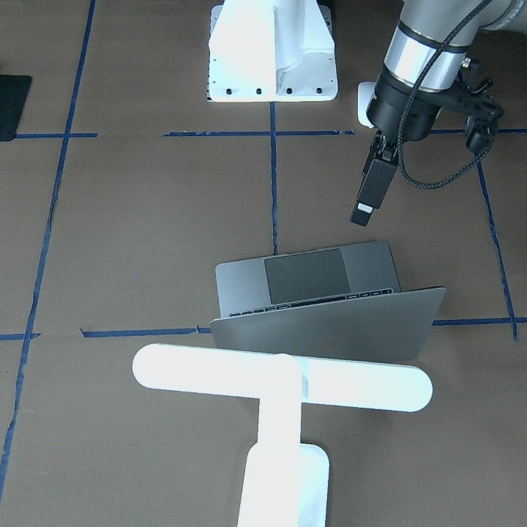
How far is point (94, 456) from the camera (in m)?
0.75
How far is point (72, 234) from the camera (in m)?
0.89
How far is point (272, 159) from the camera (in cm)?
96.9
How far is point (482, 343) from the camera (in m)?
0.84
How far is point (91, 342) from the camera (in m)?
0.81
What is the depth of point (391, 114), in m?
0.53
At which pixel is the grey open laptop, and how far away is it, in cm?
(345, 306), 64.1 cm
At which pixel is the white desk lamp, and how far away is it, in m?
(285, 484), 0.416 m
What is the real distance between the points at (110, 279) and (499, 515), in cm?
71.1
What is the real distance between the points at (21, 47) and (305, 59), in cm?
59.8
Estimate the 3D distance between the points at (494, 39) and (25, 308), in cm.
109.2
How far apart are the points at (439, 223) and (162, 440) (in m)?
0.60
